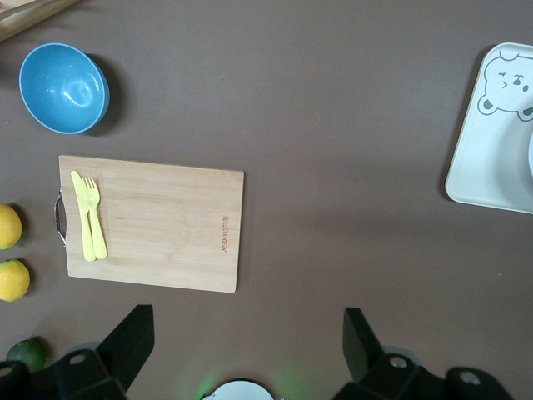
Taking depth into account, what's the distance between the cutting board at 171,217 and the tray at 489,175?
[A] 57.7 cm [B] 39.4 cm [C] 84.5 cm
[A]

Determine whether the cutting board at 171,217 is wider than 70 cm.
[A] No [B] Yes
[A]

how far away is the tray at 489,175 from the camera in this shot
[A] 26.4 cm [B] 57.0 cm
[B]

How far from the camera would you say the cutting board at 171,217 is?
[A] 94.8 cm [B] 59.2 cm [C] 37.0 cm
[B]

